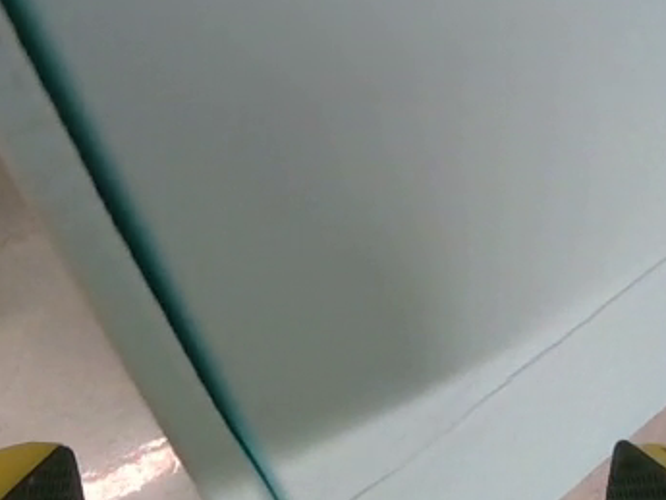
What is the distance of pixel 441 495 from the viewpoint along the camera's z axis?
4.77 inches

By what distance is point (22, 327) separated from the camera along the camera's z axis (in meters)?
0.117

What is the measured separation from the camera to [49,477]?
0.085 m

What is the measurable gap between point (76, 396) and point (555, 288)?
7.8 cm

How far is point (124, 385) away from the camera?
0.128m

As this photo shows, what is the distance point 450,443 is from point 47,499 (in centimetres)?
5.9

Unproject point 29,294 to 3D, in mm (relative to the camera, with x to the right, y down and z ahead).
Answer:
(-46, 7, 116)

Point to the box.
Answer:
[468,62]

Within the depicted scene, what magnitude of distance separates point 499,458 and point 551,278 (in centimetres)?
3.2

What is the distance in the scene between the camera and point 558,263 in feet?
0.387

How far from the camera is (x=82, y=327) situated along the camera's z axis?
122 mm

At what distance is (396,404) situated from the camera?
0.353 feet

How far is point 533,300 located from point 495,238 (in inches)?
0.58

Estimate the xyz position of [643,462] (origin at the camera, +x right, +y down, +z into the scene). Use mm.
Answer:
(35, 24, 85)

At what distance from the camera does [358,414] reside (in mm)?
104
